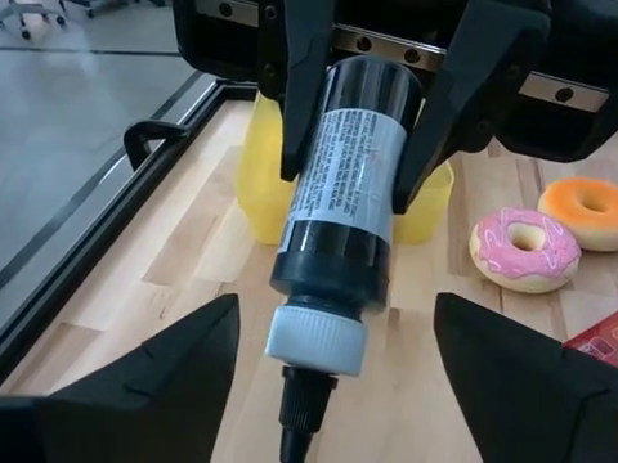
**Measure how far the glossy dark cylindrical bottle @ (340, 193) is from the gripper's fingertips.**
3.1 centimetres

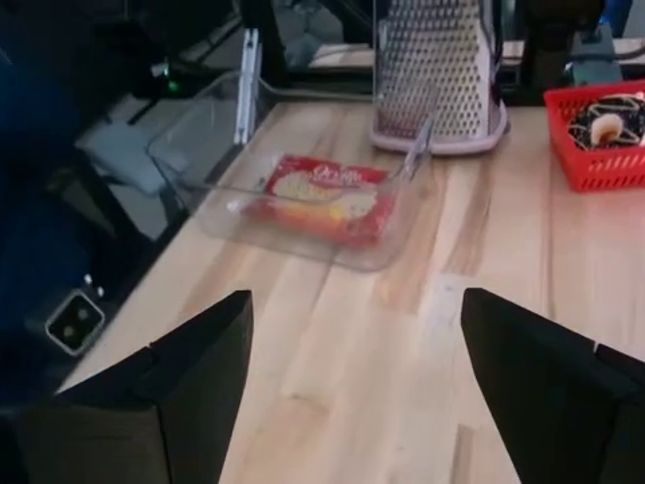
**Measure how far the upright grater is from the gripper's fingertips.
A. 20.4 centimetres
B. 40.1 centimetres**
B

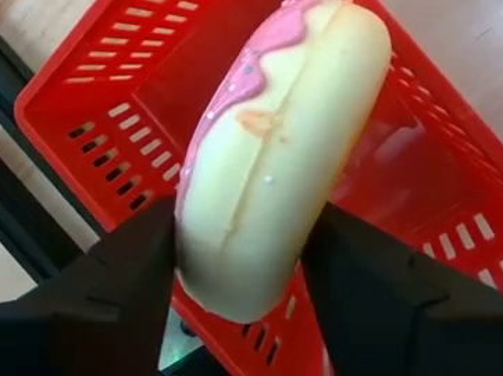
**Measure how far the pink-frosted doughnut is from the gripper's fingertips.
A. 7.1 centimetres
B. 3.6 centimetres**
B

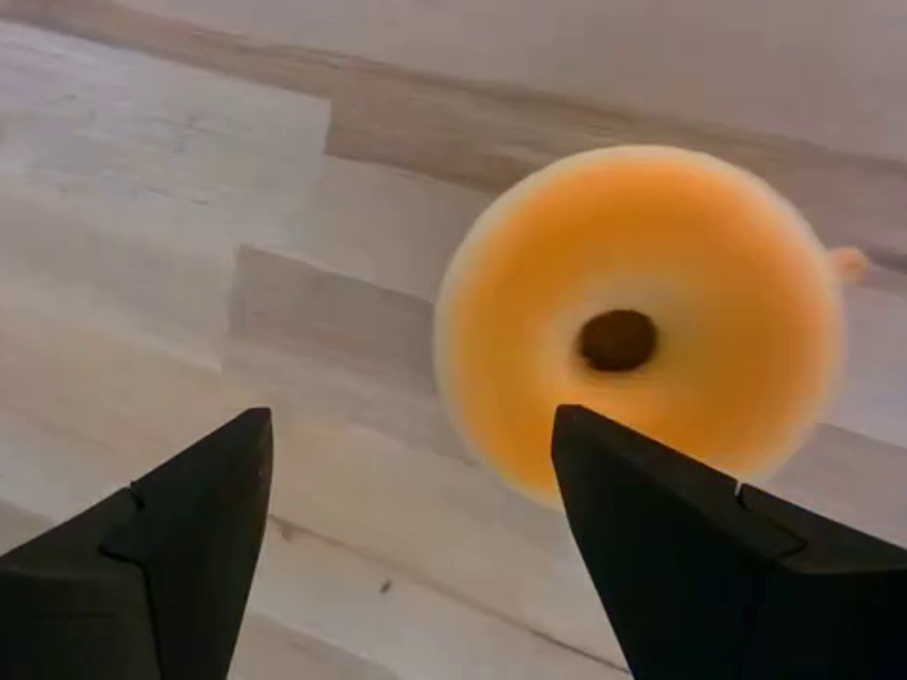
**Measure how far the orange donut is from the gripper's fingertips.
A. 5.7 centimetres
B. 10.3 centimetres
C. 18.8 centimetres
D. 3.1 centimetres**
A

